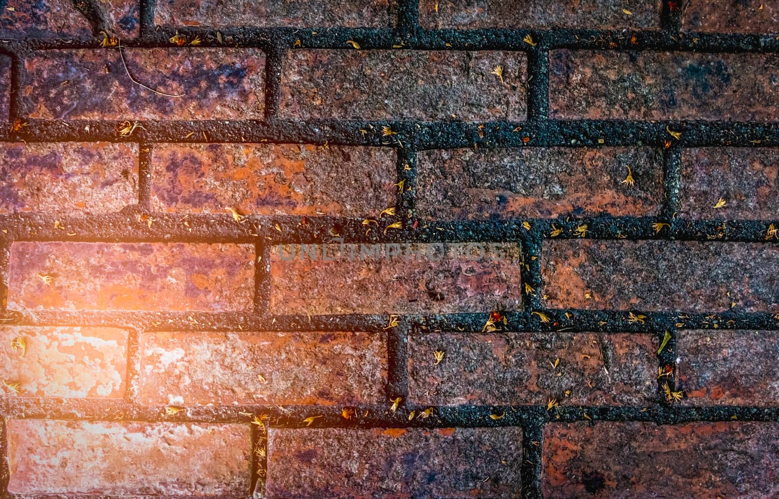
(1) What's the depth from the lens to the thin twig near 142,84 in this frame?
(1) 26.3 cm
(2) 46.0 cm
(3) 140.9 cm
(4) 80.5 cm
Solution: (2) 46.0 cm
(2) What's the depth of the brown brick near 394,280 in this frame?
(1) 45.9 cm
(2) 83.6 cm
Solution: (1) 45.9 cm
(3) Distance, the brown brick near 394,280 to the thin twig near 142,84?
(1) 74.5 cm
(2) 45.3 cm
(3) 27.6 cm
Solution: (3) 27.6 cm
